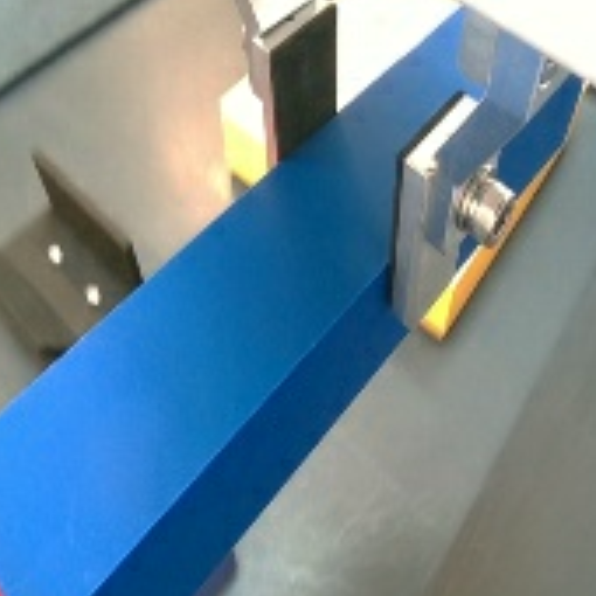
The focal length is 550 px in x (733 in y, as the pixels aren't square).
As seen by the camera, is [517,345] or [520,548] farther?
[517,345]

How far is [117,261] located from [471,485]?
0.29 metres

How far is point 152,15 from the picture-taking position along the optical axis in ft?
2.09

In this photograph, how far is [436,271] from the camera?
0.12 meters

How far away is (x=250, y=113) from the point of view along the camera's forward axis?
46.5 centimetres

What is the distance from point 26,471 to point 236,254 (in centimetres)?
5.6

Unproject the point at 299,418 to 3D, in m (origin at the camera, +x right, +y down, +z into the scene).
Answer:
(0.001, 0.020, 0.122)

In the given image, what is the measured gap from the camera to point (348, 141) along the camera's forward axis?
0.491 feet

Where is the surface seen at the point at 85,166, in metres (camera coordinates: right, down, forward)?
(-0.195, -0.090, 0.522)

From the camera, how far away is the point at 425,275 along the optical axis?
0.12m

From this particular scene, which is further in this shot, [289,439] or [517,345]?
[517,345]

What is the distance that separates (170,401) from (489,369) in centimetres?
33.9

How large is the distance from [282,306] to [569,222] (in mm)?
428

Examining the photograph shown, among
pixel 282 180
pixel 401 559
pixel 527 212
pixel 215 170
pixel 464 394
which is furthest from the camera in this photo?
pixel 215 170

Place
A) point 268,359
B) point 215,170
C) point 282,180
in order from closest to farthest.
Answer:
point 268,359
point 282,180
point 215,170

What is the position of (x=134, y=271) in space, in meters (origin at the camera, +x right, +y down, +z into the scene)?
(-0.122, -0.014, 0.422)

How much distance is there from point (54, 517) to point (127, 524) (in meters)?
0.01

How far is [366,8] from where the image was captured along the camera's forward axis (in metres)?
0.54

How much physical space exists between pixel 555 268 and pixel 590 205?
0.238ft

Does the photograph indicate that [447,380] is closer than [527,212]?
Yes

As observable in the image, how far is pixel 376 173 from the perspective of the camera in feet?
0.47

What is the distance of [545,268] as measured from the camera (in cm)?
44.7

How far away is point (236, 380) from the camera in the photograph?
4.40 inches
